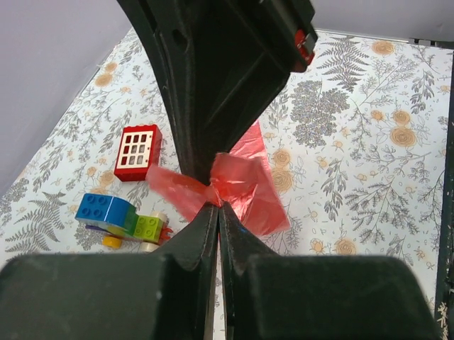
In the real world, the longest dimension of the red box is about 10 cm.
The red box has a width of 7 cm.
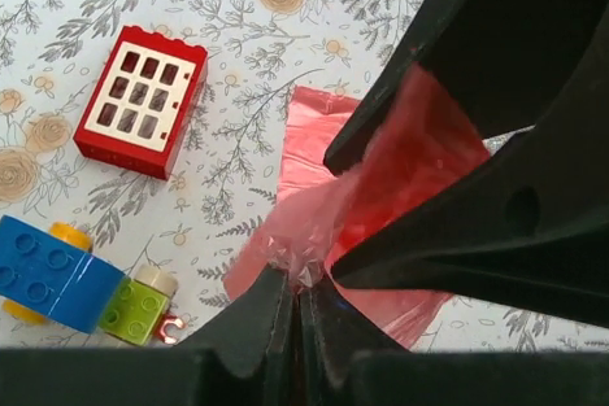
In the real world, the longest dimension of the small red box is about 10 cm.
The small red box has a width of 7 cm.
